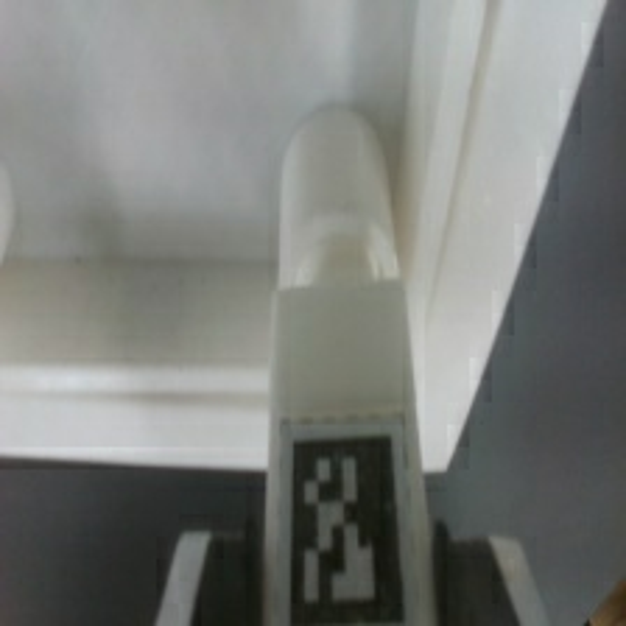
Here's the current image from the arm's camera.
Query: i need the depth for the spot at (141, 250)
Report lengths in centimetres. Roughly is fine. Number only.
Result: 15
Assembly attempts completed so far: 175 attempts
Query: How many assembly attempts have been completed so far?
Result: A total of 175 attempts have been completed so far.
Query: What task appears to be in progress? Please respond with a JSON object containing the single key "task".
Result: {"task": "positioning a white leg-like part at the corner of a white panel, apparently for assembly"}
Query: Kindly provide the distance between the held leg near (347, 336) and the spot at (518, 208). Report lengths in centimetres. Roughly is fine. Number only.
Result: 5
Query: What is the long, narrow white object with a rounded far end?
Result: A white leg-like part
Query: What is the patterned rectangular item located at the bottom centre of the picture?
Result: It is a black-and-white fiducial marker.
